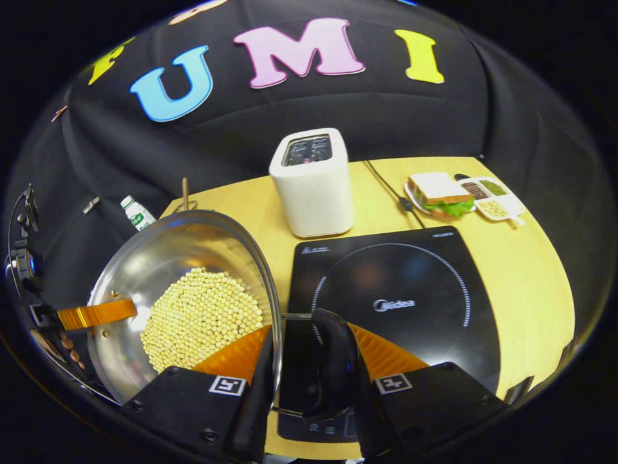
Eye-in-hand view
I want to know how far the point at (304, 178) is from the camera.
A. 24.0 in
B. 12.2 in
B
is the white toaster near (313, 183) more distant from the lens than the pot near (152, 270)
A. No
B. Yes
B
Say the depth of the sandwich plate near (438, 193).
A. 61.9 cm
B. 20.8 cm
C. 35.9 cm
C
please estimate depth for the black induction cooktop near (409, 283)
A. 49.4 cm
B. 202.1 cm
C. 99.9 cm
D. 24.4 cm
D
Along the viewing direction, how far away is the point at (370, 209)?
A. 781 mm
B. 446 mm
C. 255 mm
B
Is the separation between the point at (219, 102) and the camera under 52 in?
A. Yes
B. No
A
